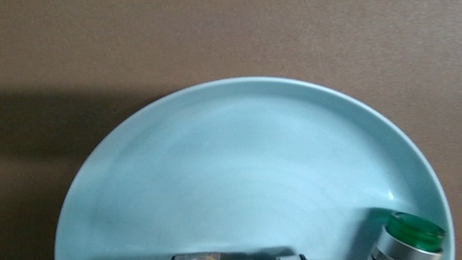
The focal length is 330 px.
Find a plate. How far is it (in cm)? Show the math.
Location: (273, 165)
Opposite edges: (58, 225), (452, 225)
Size in the image = 452 - 58 = 394 px
True size ≈ 17.5 cm
Depth = focal length * true size / size in the image = 330 * 17.5 / 394 = 14.7 cm
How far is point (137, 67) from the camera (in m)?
0.141
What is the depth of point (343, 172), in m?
0.153
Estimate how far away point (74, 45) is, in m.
0.138
